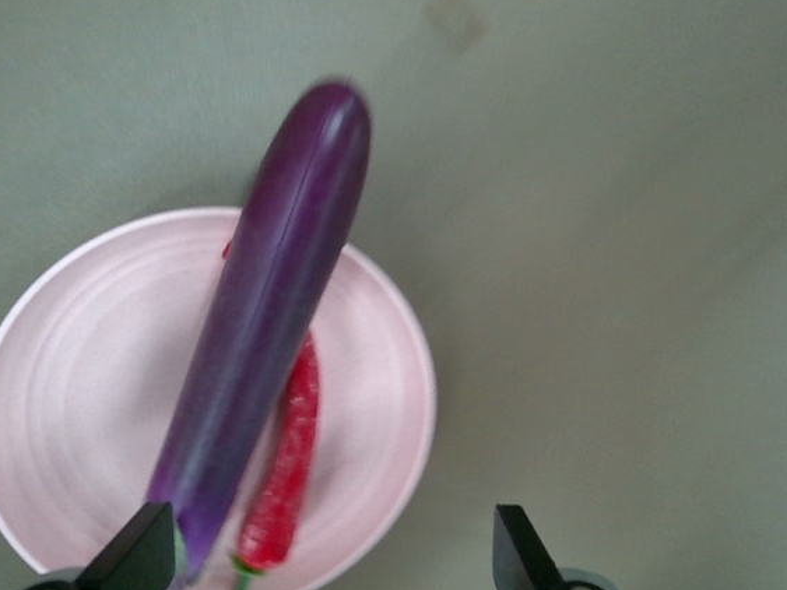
forward gap from the jaw tips along the gripper's axis to the purple eggplant at (297, 220) - 34 millimetres
left or right from the fingertips to the pink plate at (88, 357) - Left
EE-frame vertical error the pink plate at (88, 357) - Up 35 millimetres
tool-frame planar fingertip move to the purple eggplant at (297, 220) - Left 16 millimetres and up 91 millimetres
forward gripper travel left to the pink plate at (88, 357) - 79 millimetres
